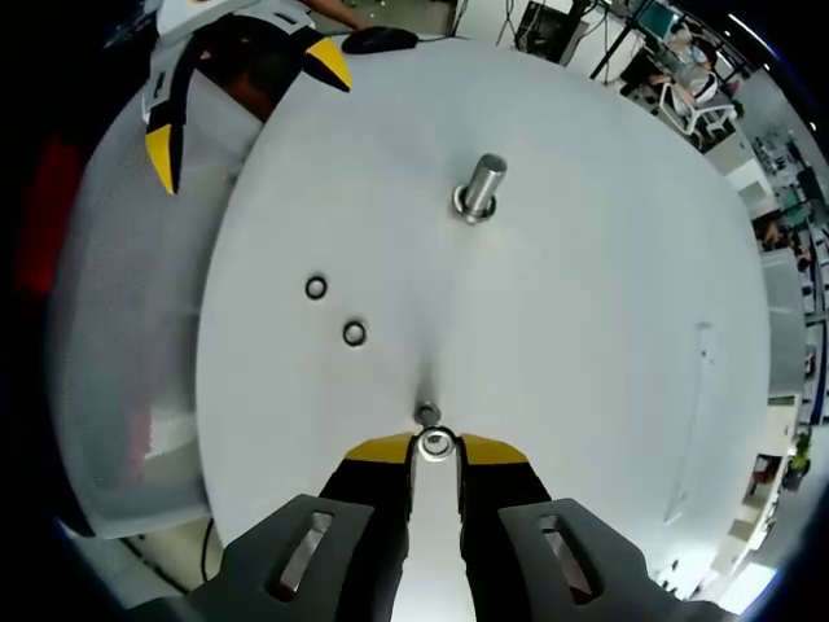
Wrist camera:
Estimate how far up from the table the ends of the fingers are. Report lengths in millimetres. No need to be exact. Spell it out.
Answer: sixty-six millimetres
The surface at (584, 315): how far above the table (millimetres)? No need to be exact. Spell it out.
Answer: zero millimetres
